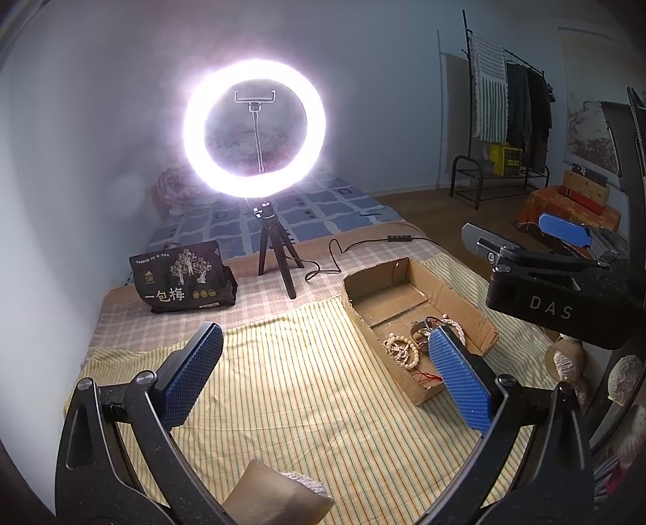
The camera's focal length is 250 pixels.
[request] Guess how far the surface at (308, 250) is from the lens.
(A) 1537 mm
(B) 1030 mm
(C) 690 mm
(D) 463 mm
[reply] C
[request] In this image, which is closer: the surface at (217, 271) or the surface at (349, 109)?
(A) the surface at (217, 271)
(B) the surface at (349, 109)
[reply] A
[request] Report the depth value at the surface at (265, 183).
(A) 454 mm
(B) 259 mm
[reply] A
